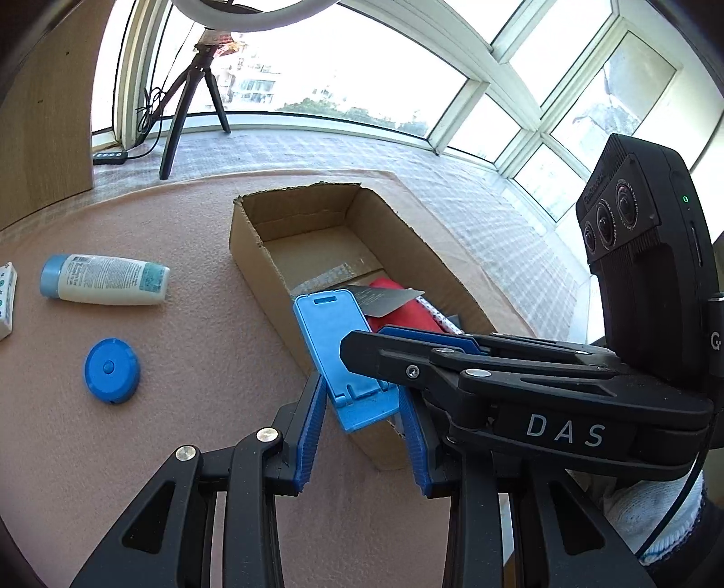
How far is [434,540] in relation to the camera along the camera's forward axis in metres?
0.171

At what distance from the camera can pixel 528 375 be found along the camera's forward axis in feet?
0.216

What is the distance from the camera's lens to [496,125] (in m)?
0.956

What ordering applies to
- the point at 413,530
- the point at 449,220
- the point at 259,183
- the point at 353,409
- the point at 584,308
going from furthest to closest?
the point at 584,308 → the point at 449,220 → the point at 259,183 → the point at 413,530 → the point at 353,409

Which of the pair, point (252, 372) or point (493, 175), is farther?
point (493, 175)

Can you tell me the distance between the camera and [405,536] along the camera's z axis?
0.168 metres

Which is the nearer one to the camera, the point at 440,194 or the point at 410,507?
the point at 410,507

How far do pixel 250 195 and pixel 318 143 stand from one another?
375 mm

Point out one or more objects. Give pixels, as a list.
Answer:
- stand (335, 334)

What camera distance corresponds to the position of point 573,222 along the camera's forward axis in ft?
3.688

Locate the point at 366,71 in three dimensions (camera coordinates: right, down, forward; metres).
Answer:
(0.007, -0.569, 0.491)

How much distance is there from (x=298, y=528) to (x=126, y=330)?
0.664 feet

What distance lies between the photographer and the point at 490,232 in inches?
24.08

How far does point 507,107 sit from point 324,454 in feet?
4.192

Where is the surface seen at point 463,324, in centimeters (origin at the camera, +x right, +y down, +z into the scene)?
(10.8, 1.8, 28.8)

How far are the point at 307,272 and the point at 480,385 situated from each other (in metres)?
0.237

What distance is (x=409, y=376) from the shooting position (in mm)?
96

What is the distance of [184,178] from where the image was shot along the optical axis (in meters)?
0.289
